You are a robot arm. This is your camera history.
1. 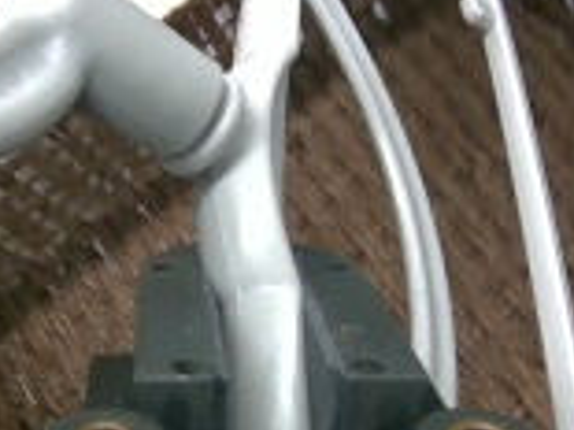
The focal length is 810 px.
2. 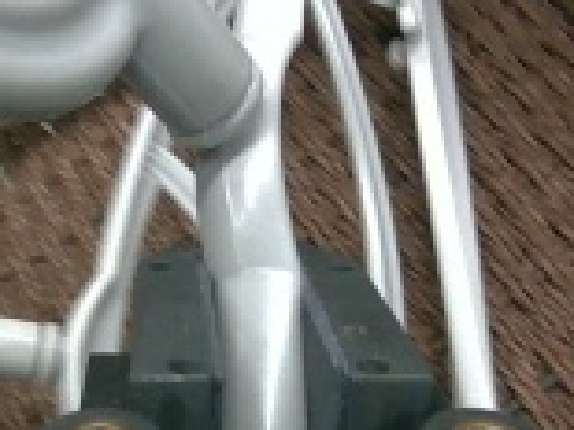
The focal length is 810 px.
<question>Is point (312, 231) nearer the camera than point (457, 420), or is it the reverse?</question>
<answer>point (457, 420)</answer>
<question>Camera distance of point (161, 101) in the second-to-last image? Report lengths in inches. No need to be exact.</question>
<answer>4</answer>
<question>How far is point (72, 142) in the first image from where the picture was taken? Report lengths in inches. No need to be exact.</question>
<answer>11</answer>
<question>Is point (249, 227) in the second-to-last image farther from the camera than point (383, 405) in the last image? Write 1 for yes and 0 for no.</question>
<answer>1</answer>
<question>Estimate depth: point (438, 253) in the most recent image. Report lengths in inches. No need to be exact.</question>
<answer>9</answer>
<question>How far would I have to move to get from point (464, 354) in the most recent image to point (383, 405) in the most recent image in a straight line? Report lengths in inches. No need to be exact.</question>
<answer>6</answer>
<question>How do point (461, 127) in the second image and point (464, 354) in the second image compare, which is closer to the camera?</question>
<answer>point (464, 354) in the second image</answer>
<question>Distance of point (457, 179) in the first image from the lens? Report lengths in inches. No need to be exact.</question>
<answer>11</answer>
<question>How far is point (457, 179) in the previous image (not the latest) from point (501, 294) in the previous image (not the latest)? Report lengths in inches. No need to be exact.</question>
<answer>2</answer>
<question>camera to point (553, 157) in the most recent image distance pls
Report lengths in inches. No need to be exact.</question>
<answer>10</answer>
